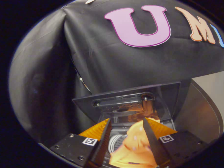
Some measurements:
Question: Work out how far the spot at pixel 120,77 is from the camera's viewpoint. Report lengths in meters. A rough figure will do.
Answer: Depth: 0.44 meters.

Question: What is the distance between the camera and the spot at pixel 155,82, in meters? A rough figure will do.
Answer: 0.40 meters from the camera.

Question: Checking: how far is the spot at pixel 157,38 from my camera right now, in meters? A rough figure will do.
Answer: 0.27 meters, roughly.

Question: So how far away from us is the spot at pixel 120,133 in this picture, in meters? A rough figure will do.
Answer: Estimated at 0.32 meters.

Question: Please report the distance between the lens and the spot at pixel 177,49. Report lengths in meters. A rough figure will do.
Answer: The camera is 0.26 meters from the spot at pixel 177,49.

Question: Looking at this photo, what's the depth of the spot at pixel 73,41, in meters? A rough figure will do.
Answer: Around 0.30 meters.

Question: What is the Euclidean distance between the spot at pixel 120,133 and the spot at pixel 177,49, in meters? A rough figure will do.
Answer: The distance is about 0.57 meters.

